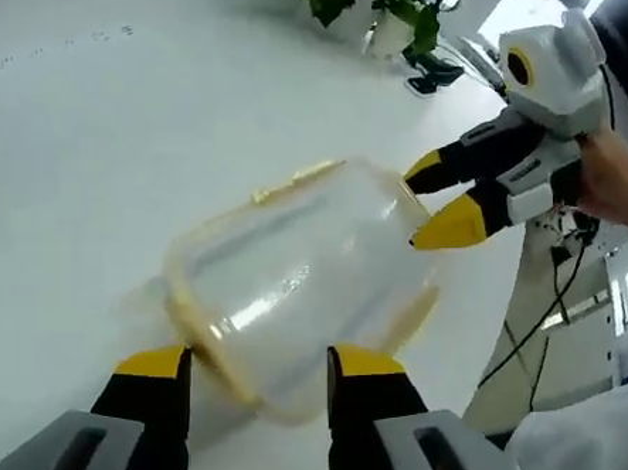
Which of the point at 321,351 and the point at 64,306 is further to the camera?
the point at 321,351

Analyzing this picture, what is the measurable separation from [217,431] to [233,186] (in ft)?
0.613

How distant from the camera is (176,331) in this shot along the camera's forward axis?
17.1cm

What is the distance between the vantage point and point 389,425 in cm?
6.2

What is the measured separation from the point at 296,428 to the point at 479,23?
185.90 inches

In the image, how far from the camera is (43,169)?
16.1cm

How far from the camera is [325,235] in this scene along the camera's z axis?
0.258m

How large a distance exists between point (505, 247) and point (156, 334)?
1.597 ft

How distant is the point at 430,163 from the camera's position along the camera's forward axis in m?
0.229

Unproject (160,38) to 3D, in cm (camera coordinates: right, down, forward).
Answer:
(-18.7, -24.7, 28.3)

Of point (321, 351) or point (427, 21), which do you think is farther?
point (427, 21)

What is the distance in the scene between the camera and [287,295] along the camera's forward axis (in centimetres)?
21.8

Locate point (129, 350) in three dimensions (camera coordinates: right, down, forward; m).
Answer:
(-0.110, 0.075, 0.151)

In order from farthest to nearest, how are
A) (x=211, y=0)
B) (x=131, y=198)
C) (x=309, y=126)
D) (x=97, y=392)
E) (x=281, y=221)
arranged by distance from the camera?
(x=211, y=0) > (x=309, y=126) > (x=281, y=221) > (x=131, y=198) > (x=97, y=392)

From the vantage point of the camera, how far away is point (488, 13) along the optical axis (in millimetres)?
2762

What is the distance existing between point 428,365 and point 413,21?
0.524 m

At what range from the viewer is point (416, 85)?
52.5cm
